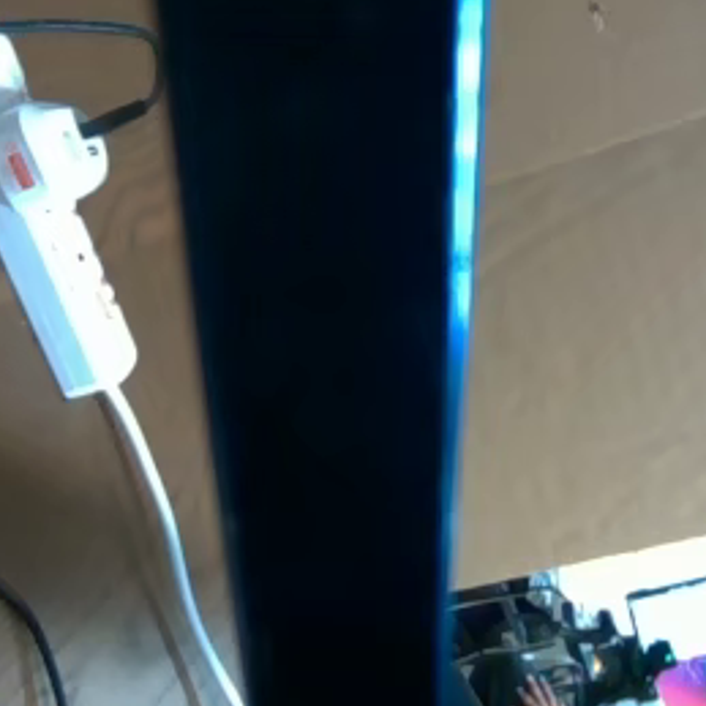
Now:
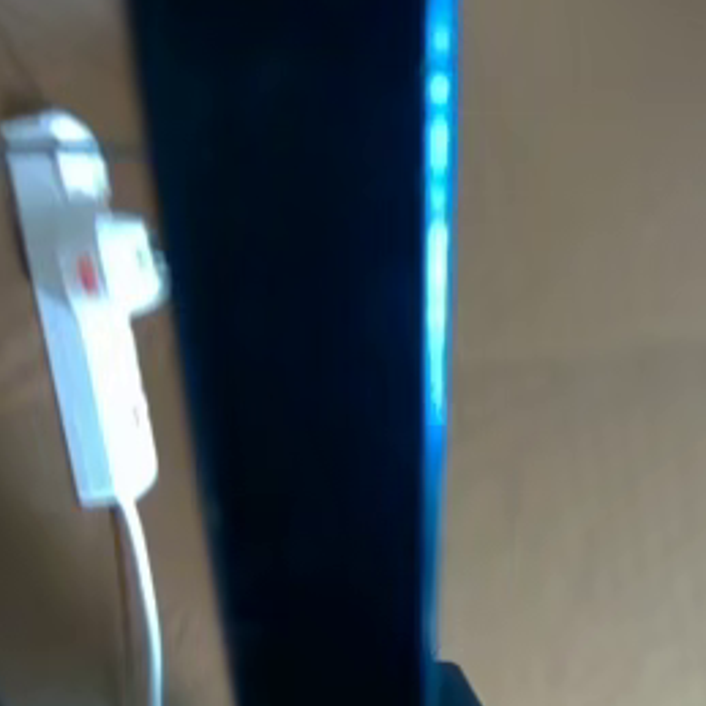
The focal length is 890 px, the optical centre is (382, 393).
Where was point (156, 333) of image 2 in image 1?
[110, 221]
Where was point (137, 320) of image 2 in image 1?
[85, 205]
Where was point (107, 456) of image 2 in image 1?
[83, 351]
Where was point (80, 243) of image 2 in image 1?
[7, 139]
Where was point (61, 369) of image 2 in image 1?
[16, 270]
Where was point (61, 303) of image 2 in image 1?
[2, 205]
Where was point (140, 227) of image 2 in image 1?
[67, 113]
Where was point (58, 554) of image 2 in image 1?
[54, 450]
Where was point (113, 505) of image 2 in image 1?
[98, 393]
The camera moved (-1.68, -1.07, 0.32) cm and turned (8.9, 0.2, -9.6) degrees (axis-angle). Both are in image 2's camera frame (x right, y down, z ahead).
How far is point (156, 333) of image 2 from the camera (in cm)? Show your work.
Same point in image 1: (110, 221)
Lens distortion: small
Corrected for the turn = (110, 221) rotated by (-8.9, -0.2, 9.6) degrees = (133, 319)
Disparity in x = 133 - 156 = -23 px
Pixels from centre = 133 - 382 = -249 px
Depth = (focal length * move right - pixels from centre * move ahead) / disparity = (890 * (-1.68) - (-249) * 0.32) / (-23) = (-1495.2 - (-79.68)) / (-23) = -1415.52 / (-23) = 61.5 cm
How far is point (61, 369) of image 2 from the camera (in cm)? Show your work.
Same point in image 1: (16, 270)
Lens distortion: small
Corrected for the turn = (16, 270) rotated by (-8.9, -0.2, 9.6) degrees = (32, 350)
Disparity in x = 32 - 61 = -29 px
Pixels from centre = 32 - 382 = -350 px
Depth = (focal length * move right - pixels from centre * move ahead) / disparity = (890 * (-1.68) - (-350) * 0.32) / (-29) = (-1495.2 - (-112)) / (-29) = -1383.2 / (-29) = 47.7 cm
